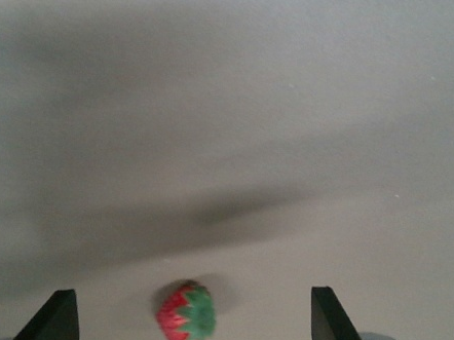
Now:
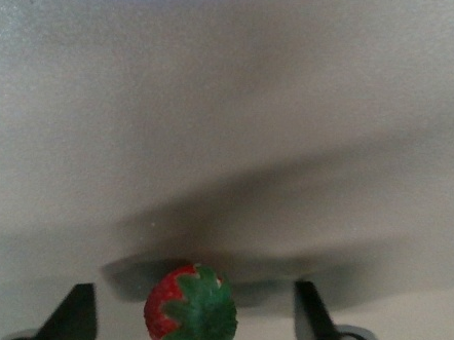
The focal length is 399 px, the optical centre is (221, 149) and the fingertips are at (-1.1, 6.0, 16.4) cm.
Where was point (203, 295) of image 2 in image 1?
[200, 302]
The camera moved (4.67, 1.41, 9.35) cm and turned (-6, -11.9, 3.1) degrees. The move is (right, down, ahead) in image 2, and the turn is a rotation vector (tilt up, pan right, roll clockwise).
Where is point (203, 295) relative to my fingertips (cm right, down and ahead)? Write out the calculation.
Same point in image 1: (200, 302)
Lens distortion: small
With the camera's turn undone = (200, 302) rotated by (6, 11.9, -3.1) degrees = (290, 256)
Shift in x = 290 − 203 = 87 px
Pixels from centre = 290 − 221 = 69 px
Depth = (focal length × move right − pixels from centre × move ahead) / shift = (399 × 4.67 − 69 × 9.35) / 87 = (1863.33 − 645.15) / 87 = 1218.18 / 87 = 14.0 cm
Right of the camera = (x − centre x) × depth / focal length = (203 − 221) × 14.0 / 399 = -0.6 cm
Down from the camera = (y − centre y) × depth / focal length = (295 − 149) × 14.0 / 399 = 5.1 cm
Offset = (right, down, depth) − fingertips = (-0.6, 5.1, 14.0) − (-1.1, 6.0, 16.4) = (0.5, -0.9, -2.4) cm
Is that point where the fingertips would close? maybe
